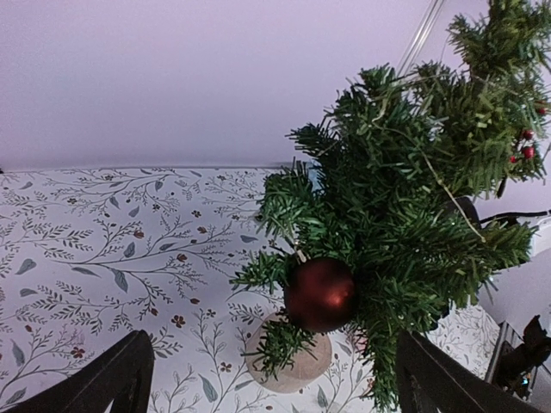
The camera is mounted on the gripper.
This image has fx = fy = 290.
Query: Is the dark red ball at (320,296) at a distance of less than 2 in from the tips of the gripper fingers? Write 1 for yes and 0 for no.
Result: 0
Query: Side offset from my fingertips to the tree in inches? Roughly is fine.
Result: Right: 3 in.
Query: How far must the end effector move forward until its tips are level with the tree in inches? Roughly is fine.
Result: Around 3 in.
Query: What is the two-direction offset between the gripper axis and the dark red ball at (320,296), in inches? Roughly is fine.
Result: Right: 1 in, down: 1 in.
